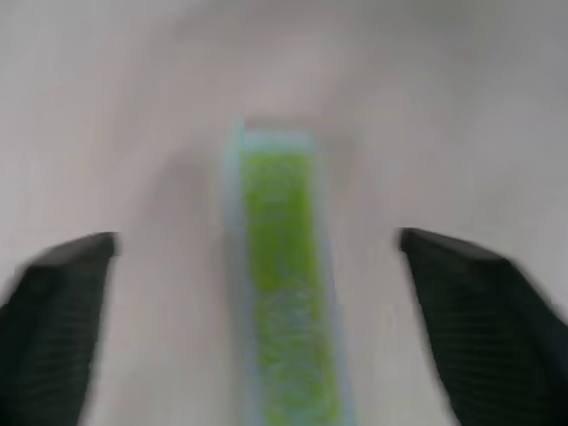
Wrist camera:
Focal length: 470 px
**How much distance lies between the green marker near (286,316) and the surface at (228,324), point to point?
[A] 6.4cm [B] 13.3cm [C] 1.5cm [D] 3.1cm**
C

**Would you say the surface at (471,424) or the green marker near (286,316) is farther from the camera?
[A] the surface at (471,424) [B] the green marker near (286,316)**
B

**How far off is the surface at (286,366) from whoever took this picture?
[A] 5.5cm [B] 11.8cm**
B

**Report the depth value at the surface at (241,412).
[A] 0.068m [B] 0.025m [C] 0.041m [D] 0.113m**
D

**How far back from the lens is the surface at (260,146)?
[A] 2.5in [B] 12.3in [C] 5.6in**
C

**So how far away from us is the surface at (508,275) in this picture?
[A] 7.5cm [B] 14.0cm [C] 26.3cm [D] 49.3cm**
A

